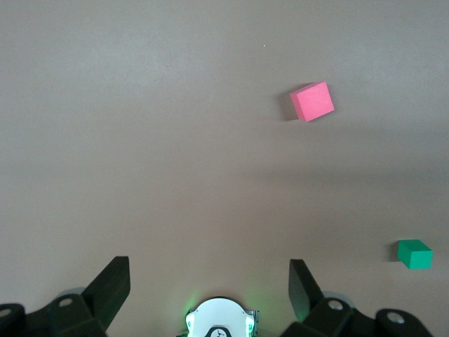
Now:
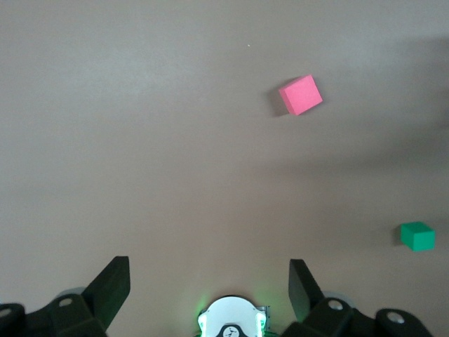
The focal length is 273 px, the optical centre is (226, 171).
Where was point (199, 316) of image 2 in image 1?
[187, 316]
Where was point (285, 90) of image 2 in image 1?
[297, 95]
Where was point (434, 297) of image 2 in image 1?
[424, 316]
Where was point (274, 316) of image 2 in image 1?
[262, 321]
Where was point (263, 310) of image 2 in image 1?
[252, 314]
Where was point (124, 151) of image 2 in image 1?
[126, 141]
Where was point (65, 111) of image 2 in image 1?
[69, 94]
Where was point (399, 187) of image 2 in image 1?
[401, 204]
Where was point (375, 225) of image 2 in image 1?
[373, 239]
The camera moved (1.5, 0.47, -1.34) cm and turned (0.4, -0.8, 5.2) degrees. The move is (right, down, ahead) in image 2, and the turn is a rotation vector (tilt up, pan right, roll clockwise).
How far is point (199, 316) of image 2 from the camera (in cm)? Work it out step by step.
In image 1: (187, 316)
Lens distortion: small
Corrected for the turn = (187, 316) rotated by (-0.4, 0.8, -5.2) degrees = (204, 321)
Parallax in x = 204 - 199 = 5 px, too small to triangulate
Depth ≈ 75.3 cm
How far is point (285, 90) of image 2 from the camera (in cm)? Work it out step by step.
In image 1: (297, 95)
Lens distortion: small
Corrected for the turn = (297, 95) rotated by (-0.4, 0.8, -5.2) degrees = (294, 90)
Parallax in x = 294 - 285 = 9 px, too small to triangulate
Depth ≈ 54.1 cm
